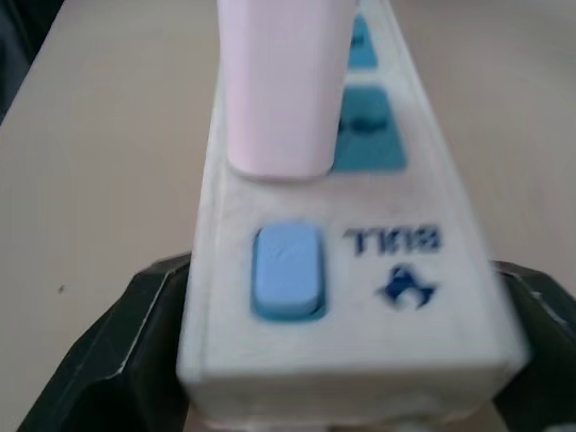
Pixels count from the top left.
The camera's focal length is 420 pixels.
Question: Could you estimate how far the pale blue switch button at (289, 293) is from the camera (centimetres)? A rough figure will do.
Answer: 7 centimetres.

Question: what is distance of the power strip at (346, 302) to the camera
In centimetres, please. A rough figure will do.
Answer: 7 centimetres.

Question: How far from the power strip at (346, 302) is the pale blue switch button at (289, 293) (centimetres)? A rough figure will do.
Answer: 1 centimetre.

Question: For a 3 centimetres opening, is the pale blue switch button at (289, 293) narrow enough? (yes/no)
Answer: Yes.

